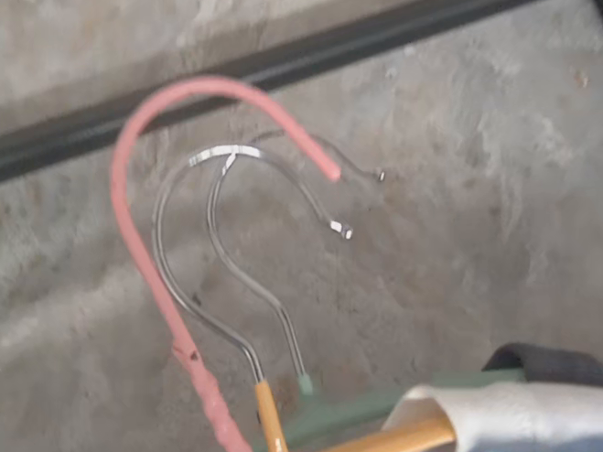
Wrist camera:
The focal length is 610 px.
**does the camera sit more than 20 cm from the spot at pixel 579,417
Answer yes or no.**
No

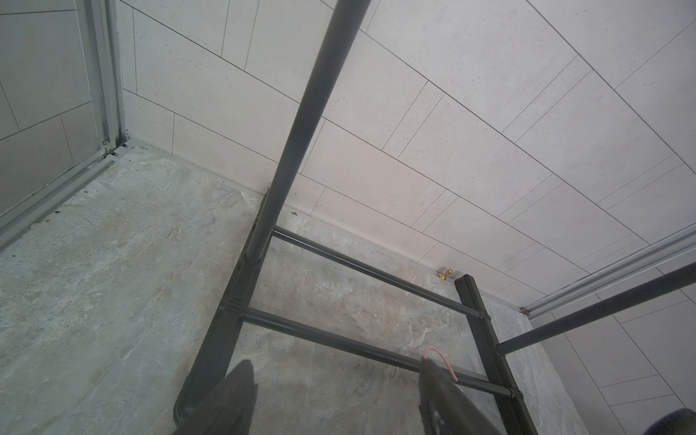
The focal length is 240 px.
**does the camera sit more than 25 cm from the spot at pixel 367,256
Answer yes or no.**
Yes

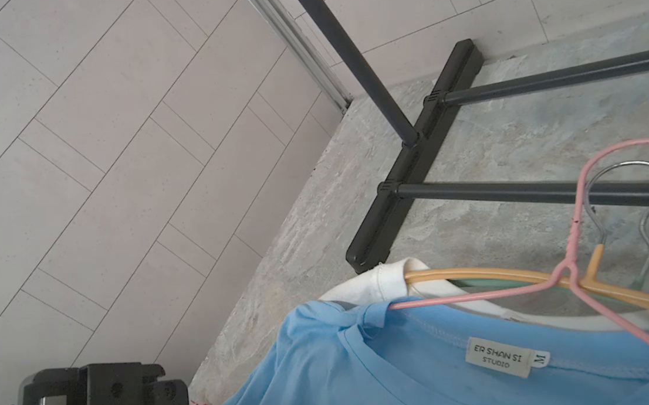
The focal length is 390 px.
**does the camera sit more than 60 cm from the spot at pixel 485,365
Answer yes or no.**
No

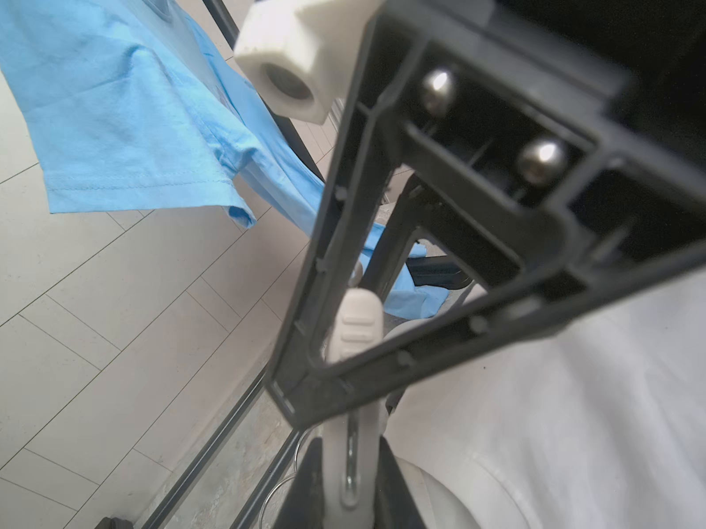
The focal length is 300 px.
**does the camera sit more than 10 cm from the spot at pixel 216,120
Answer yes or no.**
Yes

